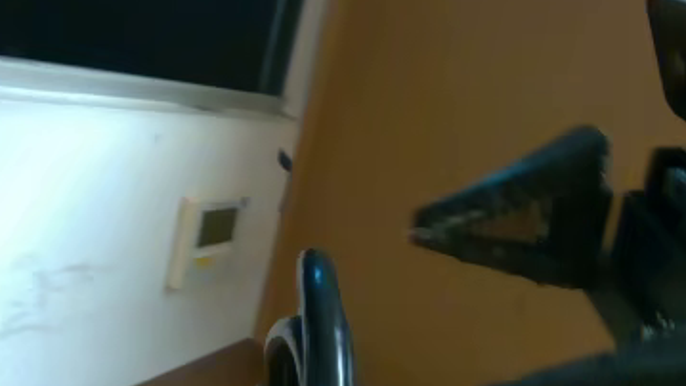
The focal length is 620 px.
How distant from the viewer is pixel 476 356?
0.86 metres

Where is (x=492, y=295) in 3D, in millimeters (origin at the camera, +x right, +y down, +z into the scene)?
(203, 140, 842)

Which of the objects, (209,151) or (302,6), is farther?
(302,6)

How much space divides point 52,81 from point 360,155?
45.2 cm

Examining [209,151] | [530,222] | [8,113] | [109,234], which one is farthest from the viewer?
[209,151]

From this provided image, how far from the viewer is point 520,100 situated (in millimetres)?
809

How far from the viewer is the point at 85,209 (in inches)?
25.62

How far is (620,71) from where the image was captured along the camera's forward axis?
746 millimetres

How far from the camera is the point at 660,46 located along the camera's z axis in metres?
0.20

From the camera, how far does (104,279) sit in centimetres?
70.3

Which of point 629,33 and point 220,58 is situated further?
point 220,58

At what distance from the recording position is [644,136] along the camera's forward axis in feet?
2.41

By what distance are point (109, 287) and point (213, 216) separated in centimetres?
17.2

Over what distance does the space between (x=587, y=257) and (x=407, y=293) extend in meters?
0.67

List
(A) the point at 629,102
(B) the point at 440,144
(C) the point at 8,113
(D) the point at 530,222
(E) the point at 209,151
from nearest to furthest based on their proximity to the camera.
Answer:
(D) the point at 530,222
(C) the point at 8,113
(A) the point at 629,102
(E) the point at 209,151
(B) the point at 440,144

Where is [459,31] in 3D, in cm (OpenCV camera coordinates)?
(15.5, -21.4, 84.5)

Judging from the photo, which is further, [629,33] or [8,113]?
[629,33]

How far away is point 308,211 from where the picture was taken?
981 mm

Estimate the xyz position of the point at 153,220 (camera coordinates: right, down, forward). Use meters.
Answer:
(-0.229, 0.034, 0.750)

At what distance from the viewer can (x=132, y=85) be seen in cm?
70.8

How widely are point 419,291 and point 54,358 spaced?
487 mm

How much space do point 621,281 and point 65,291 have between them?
59.3 cm

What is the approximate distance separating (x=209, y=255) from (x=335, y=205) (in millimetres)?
216
